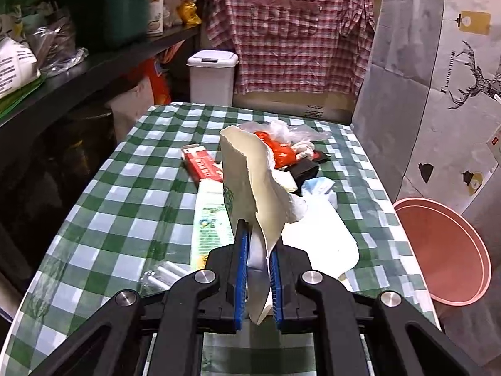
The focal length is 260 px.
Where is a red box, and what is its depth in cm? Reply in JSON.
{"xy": [200, 163], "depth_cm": 37.0}
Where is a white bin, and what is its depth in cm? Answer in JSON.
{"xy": [211, 68], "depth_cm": 94.9}
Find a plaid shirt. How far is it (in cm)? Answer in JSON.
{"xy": [297, 35], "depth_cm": 108.9}
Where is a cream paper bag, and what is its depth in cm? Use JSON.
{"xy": [255, 199], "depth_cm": 11.5}
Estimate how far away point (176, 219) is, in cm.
30.6
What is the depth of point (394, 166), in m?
0.820
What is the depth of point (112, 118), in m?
0.536
